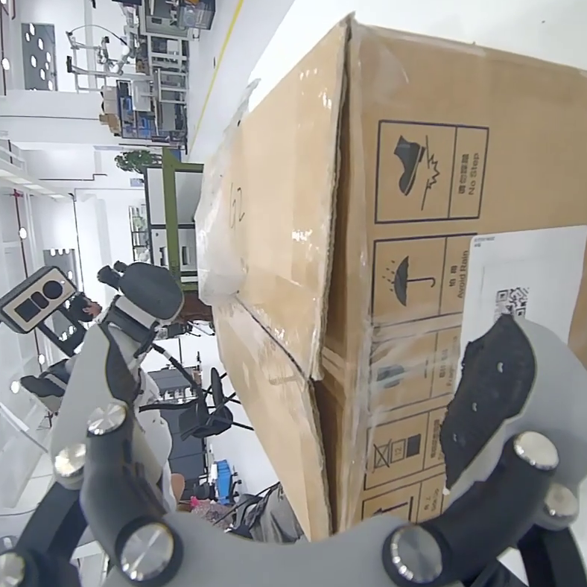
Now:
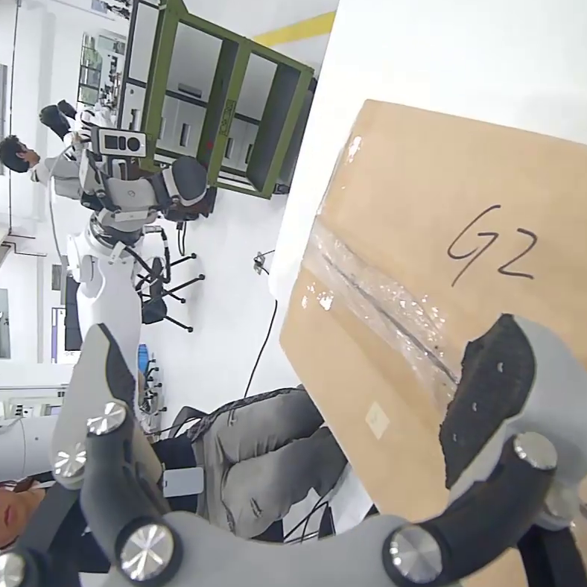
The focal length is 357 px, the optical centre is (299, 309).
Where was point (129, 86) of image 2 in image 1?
[153, 231]
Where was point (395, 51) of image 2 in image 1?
hidden
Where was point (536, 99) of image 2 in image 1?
hidden
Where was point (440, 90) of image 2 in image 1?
hidden
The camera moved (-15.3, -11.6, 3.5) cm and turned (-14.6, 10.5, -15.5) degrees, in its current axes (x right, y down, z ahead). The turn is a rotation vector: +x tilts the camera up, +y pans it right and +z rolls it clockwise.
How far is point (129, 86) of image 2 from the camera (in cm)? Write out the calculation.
In image 1: (153, 231)
Lens distortion: too large to triangulate
Depth by eye ≈ 158.4 cm
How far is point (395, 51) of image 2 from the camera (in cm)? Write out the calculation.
In image 1: hidden, so can't triangulate
Depth by eye ≈ 46.3 cm
